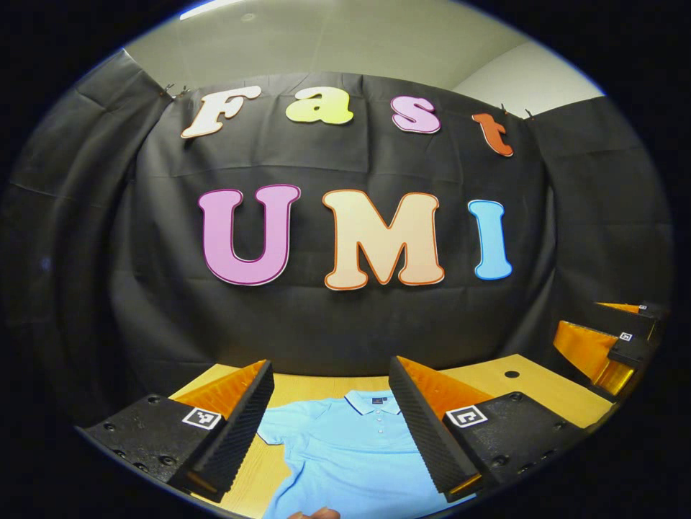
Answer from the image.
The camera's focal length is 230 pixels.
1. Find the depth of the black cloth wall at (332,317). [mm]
588mm
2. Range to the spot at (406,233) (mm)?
605mm
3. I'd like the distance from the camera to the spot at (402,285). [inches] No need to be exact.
24in
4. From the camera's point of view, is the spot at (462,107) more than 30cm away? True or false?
True
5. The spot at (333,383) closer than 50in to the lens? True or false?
True
